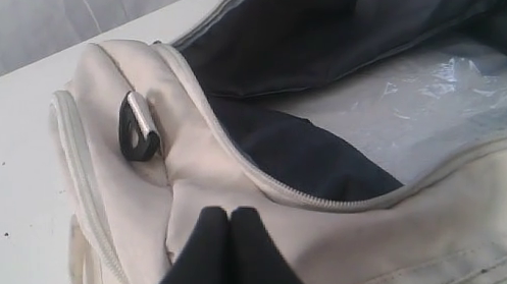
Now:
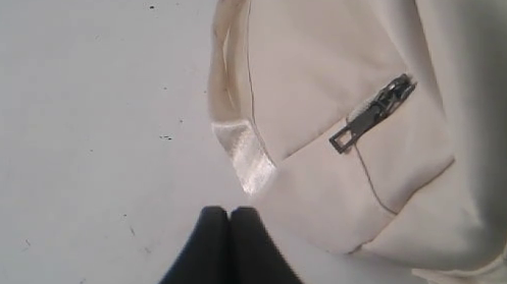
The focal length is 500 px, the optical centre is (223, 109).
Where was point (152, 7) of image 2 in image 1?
[7, 234]
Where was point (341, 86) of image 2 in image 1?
out of view
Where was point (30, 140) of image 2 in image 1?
out of view
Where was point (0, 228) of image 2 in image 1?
out of view
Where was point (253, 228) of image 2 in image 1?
on the gripper
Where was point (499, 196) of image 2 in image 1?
out of view
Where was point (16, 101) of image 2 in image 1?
out of view
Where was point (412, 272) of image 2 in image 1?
out of view
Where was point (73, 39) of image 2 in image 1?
out of view
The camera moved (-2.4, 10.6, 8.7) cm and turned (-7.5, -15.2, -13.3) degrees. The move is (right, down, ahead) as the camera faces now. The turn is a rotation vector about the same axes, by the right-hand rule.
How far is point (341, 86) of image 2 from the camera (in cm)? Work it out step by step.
Same point in image 1: out of view, so can't triangulate
Depth by eye ≈ 24.0 cm
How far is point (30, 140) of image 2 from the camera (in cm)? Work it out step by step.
Same point in image 1: out of view, so can't triangulate
Depth by eye ≈ 36.2 cm
